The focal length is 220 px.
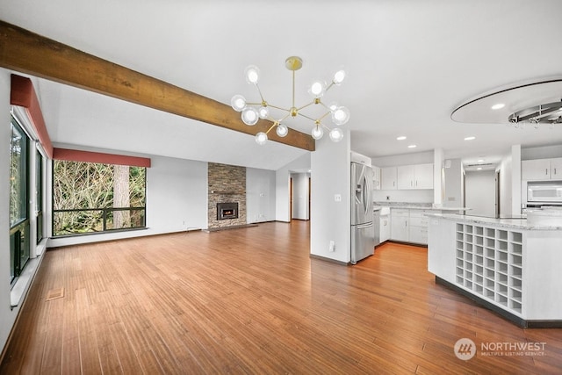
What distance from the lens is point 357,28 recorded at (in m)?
1.58

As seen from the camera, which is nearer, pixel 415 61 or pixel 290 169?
pixel 415 61

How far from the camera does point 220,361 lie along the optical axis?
1.75m

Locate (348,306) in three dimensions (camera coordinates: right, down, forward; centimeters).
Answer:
(80, 140, 258)

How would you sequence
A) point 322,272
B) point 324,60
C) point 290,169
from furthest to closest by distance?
point 290,169, point 322,272, point 324,60

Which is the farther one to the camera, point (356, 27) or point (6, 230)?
point (6, 230)

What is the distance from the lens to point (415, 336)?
203cm

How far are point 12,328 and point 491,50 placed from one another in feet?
16.5

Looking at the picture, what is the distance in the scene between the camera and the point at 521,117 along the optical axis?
2.84 metres

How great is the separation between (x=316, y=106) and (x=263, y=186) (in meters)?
6.97

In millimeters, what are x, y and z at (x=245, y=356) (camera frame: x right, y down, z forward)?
(-294, 1393, 1801)

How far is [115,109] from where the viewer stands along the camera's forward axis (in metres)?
4.04

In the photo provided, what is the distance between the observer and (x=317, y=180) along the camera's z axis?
4586 millimetres

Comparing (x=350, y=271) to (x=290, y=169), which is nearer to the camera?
(x=350, y=271)

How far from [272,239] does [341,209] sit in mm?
2856

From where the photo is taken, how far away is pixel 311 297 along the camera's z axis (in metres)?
2.81

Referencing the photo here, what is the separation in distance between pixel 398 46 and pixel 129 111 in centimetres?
452

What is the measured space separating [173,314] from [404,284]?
3.08 metres

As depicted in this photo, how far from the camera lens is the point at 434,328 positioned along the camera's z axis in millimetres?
2152

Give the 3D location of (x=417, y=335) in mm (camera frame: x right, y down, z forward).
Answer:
(1286, 1389, 2053)

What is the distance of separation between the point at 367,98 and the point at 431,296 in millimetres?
2682

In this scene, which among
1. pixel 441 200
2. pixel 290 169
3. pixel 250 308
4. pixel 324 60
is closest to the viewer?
pixel 324 60

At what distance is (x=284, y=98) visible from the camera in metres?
2.83
